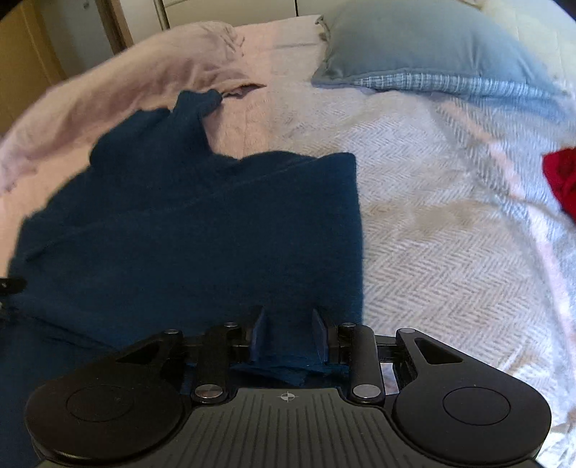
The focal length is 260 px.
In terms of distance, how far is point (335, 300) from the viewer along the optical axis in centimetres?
14.3

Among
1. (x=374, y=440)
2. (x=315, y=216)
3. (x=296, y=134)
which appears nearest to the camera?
(x=374, y=440)

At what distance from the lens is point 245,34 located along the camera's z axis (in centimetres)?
61.9

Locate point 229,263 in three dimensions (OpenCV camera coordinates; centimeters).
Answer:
(-3.6, 0.8, 18.9)

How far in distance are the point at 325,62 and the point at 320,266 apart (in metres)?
0.357

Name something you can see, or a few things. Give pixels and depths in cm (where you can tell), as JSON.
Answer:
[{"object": "white herringbone cover", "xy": [450, 234], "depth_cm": 18.3}, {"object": "red garment", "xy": [562, 176]}, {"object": "sweater", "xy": [198, 223], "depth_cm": 21.7}, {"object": "grey-blue pillow", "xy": [425, 50], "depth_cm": 27.1}]

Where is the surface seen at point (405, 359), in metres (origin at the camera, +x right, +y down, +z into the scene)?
(0.040, 0.035, 0.076)

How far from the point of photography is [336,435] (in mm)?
44

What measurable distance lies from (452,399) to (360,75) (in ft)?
1.313

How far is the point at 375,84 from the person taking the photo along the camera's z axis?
0.316 meters

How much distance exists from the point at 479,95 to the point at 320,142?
0.303 meters

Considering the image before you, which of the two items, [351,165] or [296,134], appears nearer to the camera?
[351,165]

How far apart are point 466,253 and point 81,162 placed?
0.528 metres

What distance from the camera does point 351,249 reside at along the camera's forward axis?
0.177 metres

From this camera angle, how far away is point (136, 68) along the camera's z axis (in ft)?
1.157

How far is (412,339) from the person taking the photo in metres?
0.082

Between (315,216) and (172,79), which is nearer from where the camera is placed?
(315,216)

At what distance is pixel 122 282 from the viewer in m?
0.197
